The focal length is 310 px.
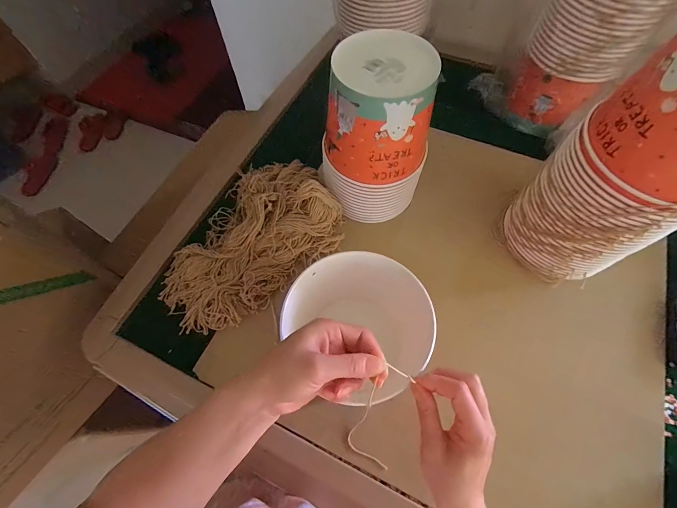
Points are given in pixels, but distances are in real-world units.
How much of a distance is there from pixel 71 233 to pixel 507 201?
74.7cm

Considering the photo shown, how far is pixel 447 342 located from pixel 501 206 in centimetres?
27.5

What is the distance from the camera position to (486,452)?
259mm

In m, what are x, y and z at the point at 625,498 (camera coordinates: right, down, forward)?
(0.346, 0.295, 0.378)

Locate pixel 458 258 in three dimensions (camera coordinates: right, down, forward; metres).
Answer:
(0.236, 0.009, 0.617)

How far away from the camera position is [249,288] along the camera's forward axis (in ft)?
1.52

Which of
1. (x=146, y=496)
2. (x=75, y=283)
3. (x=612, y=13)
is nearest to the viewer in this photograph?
(x=146, y=496)

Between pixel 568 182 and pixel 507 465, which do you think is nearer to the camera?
pixel 568 182

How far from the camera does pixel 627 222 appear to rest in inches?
13.71

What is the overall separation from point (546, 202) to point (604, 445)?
330 mm

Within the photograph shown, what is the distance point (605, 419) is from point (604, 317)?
0.458 feet

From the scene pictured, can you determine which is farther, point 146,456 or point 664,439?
point 664,439

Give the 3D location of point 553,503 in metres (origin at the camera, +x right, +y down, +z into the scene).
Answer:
(0.293, 0.341, 0.428)

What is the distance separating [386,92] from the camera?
0.35 metres

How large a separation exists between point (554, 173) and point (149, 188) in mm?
916

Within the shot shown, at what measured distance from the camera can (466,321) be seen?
1.970ft

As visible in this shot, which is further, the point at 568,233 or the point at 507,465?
the point at 507,465

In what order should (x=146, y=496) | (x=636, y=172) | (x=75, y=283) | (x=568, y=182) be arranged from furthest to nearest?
(x=75, y=283) → (x=568, y=182) → (x=636, y=172) → (x=146, y=496)

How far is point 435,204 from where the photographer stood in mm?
611

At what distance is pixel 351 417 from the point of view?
411 millimetres

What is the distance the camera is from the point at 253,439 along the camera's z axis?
0.28 metres

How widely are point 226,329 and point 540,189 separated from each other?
0.49 meters

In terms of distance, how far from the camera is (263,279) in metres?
0.47
